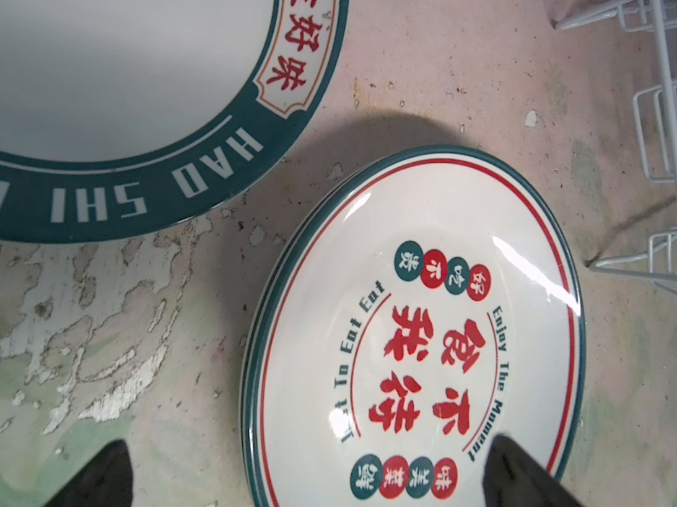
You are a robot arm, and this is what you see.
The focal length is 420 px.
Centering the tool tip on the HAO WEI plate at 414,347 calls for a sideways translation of 0.055 m to the right.
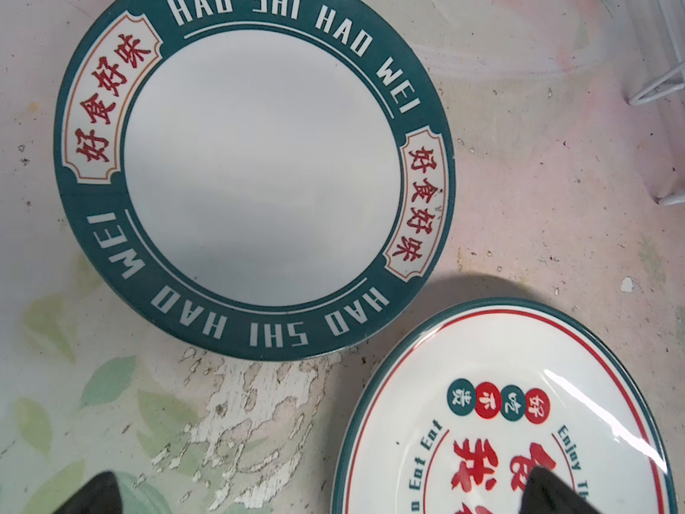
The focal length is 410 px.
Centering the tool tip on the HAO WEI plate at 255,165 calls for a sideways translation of 0.029 m to the left.
